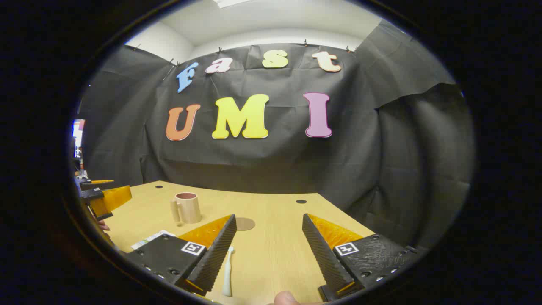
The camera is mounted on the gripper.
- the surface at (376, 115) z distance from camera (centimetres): 63.2
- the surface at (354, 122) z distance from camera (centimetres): 68.2
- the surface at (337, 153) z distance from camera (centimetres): 71.2
